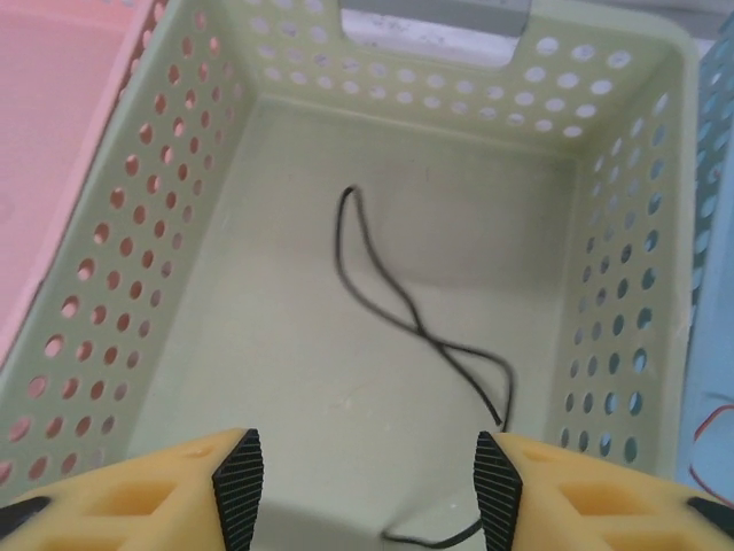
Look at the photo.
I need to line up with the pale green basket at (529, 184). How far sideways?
8.5 centimetres right
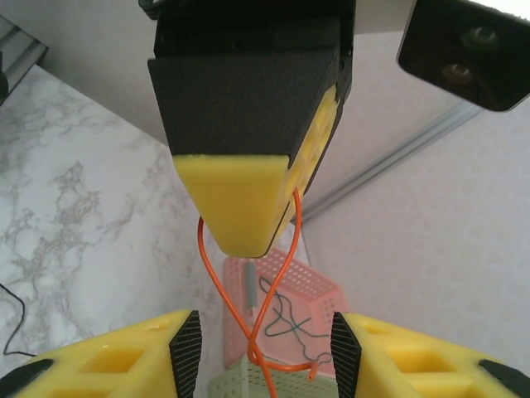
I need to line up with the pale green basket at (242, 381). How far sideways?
2.9 centimetres left
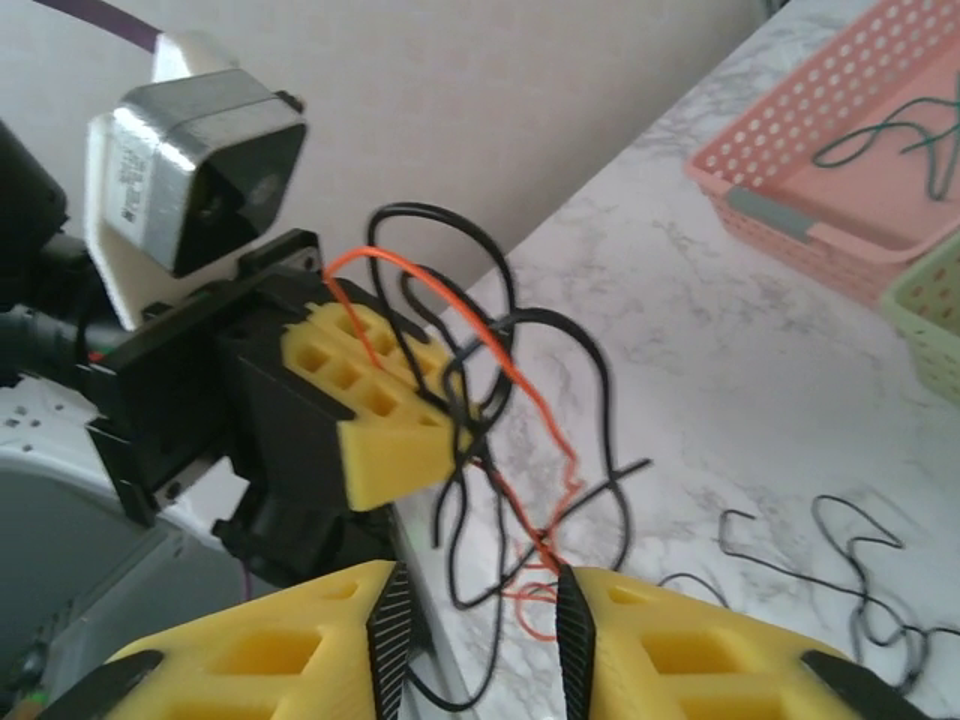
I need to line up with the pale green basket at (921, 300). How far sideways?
24.1 centimetres right
